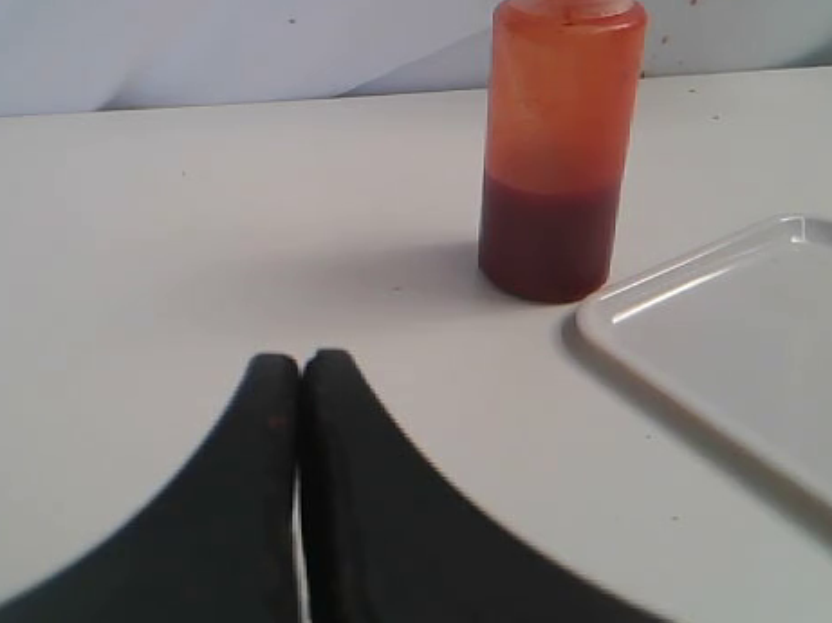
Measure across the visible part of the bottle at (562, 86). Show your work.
Real size ≈ 6.6 cm
Opposite edges: (490, 82), (636, 92)
Size in pixels = √((636 - 490)² + (92 - 82)²) = 146 px
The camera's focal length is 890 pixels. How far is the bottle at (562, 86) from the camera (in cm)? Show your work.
Depth = focal length × real size / size in pixels = 890 × 6.6 / 146 = 40.2 cm
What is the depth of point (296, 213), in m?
0.549
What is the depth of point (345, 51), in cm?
68.8
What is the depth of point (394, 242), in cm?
51.6
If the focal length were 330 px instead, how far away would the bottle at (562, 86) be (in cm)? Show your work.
Depth = focal length × real size / size in pixels = 330 × 6.6 / 146 = 14.9 cm
